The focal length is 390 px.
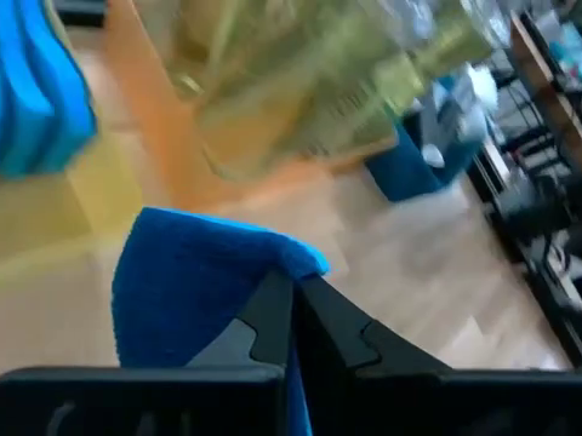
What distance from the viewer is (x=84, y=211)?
25.3 cm

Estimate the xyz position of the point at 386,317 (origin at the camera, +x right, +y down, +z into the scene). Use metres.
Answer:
(0.097, 0.103, 0.410)

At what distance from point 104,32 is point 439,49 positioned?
0.872ft

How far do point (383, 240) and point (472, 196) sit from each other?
27.4 centimetres

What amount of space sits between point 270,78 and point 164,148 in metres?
0.108

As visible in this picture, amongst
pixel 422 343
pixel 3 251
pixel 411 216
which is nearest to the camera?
pixel 3 251

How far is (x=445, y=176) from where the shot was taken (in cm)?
48.8

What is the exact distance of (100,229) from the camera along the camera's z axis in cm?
25.6

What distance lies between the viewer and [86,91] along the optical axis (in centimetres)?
21.4

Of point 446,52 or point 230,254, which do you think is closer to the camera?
point 230,254

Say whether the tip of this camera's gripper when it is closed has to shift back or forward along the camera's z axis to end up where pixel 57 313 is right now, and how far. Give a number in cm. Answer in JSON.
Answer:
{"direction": "forward", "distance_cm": 11.2}

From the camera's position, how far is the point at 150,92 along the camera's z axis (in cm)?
28.2

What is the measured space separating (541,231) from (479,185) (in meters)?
0.113

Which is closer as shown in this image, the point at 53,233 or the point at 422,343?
the point at 53,233

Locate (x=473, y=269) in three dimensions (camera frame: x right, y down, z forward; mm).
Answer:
(252, 72, 564)

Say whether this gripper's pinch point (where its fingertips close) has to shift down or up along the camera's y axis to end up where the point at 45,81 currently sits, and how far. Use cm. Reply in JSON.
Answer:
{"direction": "up", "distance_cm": 9.3}

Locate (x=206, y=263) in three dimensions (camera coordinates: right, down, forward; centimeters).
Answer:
(-2.5, 1.3, 11.3)

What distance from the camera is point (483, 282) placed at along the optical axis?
0.566 metres

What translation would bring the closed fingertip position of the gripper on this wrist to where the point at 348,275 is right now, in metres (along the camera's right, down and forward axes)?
(0.055, 0.038, 0.289)

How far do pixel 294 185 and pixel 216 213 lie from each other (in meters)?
0.100

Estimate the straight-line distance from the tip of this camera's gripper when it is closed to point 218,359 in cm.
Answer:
5.2

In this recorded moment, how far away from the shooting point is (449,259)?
0.534 metres

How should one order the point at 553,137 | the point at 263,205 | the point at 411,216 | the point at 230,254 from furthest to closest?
the point at 553,137 → the point at 411,216 → the point at 263,205 → the point at 230,254

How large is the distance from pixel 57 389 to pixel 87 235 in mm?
245

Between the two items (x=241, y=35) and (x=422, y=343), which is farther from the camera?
(x=422, y=343)

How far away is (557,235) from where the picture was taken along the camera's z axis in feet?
2.132

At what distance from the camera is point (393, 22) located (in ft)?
0.637
